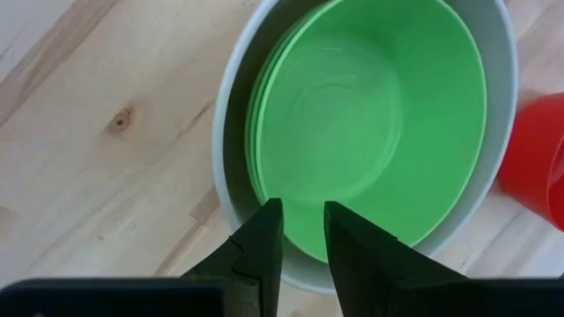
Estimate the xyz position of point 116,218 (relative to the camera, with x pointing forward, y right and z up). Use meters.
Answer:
(0.170, -0.091, -0.033)

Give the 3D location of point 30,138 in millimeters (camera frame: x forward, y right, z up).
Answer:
(146, -120, 10)

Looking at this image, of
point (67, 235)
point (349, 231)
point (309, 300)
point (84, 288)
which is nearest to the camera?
point (84, 288)

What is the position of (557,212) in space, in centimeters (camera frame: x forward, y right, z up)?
(27.5, 24.0, -4.7)

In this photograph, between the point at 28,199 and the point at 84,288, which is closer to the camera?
the point at 84,288

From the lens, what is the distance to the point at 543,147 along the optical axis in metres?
0.23

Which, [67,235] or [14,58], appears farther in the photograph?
[67,235]

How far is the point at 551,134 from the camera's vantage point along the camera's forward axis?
225 millimetres

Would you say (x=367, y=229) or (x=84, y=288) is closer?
(x=84, y=288)

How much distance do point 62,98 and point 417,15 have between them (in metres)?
0.17

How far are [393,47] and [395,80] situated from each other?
1.9 centimetres

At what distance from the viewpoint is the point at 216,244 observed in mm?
196

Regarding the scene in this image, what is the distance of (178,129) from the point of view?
170 millimetres

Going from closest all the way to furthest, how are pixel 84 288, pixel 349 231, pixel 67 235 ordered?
1. pixel 84 288
2. pixel 349 231
3. pixel 67 235

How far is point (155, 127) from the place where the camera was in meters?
0.17

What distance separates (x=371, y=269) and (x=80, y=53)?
157 millimetres

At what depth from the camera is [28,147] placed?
14.7 cm

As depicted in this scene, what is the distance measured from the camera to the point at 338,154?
17.1 centimetres

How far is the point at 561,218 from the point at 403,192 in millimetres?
207

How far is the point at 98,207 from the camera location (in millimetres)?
165

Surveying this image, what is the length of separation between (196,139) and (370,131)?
3.78 inches

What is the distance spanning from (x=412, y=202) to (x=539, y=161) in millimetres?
143

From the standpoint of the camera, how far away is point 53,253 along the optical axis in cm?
16.3
